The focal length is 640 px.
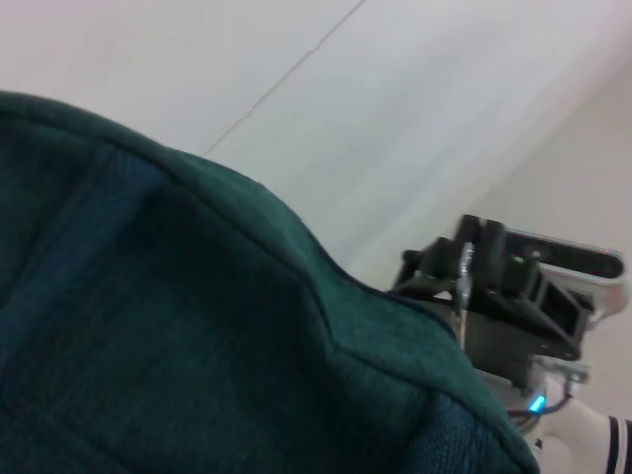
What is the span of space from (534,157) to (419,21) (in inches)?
42.36

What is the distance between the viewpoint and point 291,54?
0.654 m

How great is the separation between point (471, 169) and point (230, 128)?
2.905ft

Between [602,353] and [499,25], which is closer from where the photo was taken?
[499,25]

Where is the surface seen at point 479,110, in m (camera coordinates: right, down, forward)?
(0.295, -0.230, 1.177)

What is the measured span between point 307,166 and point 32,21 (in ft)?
1.513

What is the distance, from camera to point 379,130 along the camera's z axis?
0.931m

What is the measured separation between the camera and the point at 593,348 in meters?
1.642

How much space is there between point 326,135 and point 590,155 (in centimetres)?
115.6

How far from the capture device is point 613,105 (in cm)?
174.6

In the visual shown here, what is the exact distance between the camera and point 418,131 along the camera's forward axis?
3.417 ft

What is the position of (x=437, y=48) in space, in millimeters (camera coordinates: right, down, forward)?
(163, -254, 871)

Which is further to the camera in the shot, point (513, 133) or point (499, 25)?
point (513, 133)

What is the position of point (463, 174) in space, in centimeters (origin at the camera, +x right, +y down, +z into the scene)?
(32.1, -13.8, 141.1)

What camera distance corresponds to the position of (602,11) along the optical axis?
126.3cm

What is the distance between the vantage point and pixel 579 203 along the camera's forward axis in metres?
1.714

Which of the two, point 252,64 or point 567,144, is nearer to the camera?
point 252,64

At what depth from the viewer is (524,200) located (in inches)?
68.51

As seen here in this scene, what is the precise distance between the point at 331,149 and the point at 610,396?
1149 millimetres

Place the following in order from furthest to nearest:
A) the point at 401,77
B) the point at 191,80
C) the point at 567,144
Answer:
the point at 567,144, the point at 401,77, the point at 191,80

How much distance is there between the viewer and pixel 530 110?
4.698ft

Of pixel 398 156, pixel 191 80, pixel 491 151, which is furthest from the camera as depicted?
pixel 491 151

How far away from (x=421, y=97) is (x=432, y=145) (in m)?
0.192
